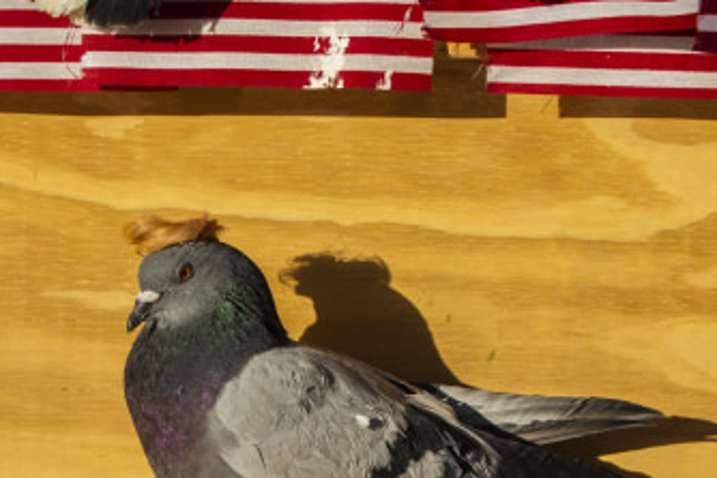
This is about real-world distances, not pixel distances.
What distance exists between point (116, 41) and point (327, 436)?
970 millimetres

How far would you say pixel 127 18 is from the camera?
299cm

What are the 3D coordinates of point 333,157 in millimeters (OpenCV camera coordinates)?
(-55, -176, 3269)

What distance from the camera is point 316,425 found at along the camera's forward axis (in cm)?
274

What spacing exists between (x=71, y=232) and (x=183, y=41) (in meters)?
0.49

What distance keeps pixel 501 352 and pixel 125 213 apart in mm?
866

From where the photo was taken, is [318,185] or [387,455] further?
[318,185]

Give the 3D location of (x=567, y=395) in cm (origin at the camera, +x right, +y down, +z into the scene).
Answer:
(45, 34, 326)

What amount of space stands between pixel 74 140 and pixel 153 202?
0.22 m

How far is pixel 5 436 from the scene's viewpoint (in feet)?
10.7

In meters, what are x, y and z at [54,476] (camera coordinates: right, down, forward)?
(-0.67, 0.52, 3.25)

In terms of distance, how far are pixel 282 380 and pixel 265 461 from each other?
0.15 meters

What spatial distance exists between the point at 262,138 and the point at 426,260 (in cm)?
44

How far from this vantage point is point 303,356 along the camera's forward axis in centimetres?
284

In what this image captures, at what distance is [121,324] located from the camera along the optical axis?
324cm

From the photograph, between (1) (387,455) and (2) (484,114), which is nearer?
(1) (387,455)

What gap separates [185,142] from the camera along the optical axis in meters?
3.25

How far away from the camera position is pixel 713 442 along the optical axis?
328 centimetres

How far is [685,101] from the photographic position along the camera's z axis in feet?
10.8

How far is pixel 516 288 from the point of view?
327cm
